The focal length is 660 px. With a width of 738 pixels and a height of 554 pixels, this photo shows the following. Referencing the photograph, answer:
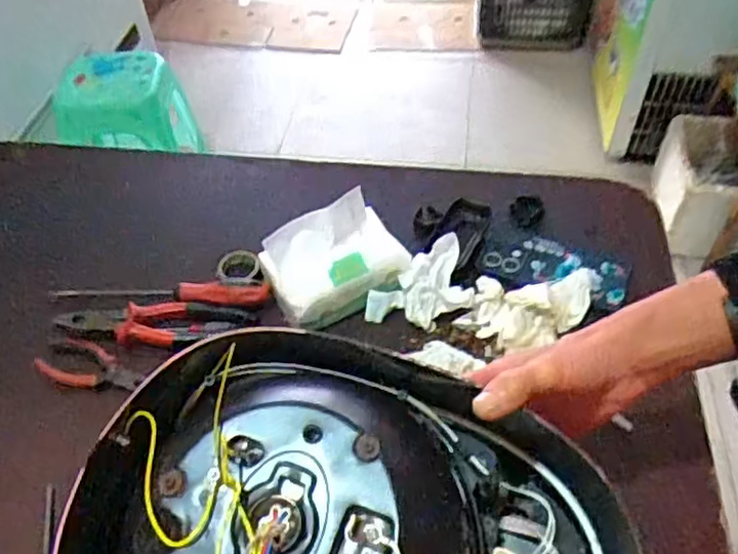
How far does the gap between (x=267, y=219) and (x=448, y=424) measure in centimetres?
55.5

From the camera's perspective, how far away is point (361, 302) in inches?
27.52

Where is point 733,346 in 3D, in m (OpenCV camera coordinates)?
(0.241, 0.046, 0.437)

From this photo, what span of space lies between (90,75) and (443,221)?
4.325 ft

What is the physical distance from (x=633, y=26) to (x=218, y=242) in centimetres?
137.5

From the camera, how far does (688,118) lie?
1804mm

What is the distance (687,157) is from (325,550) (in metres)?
1.704

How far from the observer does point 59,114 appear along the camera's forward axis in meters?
1.685

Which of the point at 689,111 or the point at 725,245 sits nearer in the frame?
the point at 725,245

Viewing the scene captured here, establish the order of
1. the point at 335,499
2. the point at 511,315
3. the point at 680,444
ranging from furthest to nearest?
the point at 511,315 → the point at 680,444 → the point at 335,499

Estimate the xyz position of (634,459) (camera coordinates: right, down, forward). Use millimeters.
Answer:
(238, 163, 590)

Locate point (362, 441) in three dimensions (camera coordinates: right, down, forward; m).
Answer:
(-0.004, 0.099, 0.397)

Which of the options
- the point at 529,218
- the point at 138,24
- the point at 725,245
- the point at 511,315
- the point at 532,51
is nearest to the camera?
the point at 511,315

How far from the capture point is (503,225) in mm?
773

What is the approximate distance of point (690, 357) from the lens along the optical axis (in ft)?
1.457

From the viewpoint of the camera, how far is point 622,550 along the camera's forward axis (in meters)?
0.476

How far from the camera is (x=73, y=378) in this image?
667 millimetres

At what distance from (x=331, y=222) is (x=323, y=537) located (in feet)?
1.230

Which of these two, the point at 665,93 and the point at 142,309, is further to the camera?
the point at 665,93

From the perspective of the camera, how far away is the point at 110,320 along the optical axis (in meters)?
0.701

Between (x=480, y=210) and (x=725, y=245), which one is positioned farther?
(x=725, y=245)

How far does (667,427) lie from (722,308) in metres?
0.200

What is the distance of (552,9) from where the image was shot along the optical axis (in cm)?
241.8
